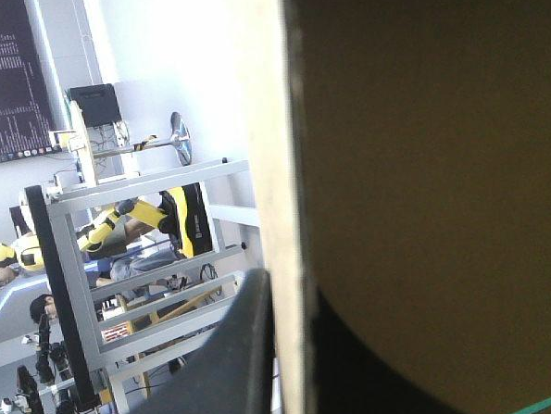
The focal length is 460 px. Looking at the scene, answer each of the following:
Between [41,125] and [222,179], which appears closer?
[222,179]

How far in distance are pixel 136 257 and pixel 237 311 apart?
368.3cm

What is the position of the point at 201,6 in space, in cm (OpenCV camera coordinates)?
(-44.6, -120.7, 270.4)

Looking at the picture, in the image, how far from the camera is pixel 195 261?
306.8cm

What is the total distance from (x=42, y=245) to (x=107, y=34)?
383.9cm

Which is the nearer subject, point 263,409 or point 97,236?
point 263,409

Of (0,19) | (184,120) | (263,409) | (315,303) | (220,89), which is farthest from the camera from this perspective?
(0,19)

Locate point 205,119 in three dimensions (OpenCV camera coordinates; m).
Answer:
(-0.479, -0.601, 3.086)

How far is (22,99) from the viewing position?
4.669m

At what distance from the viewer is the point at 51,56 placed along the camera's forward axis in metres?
4.680

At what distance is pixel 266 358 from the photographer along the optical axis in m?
0.083

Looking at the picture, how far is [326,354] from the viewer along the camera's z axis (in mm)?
78

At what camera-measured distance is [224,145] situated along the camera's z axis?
2.919 m

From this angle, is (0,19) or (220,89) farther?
(0,19)

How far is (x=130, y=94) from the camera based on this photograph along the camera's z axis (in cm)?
451.9

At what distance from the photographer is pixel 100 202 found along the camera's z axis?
168.7 centimetres

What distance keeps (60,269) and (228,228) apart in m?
1.795

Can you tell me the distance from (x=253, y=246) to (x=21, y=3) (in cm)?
360.6

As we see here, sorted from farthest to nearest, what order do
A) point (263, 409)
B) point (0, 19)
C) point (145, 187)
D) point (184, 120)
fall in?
1. point (0, 19)
2. point (184, 120)
3. point (145, 187)
4. point (263, 409)

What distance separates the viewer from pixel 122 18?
415.4 centimetres

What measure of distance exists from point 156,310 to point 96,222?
908 mm

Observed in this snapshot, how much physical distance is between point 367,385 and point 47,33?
5432 mm

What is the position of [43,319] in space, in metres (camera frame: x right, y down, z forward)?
(-1.230, 0.598, 2.498)
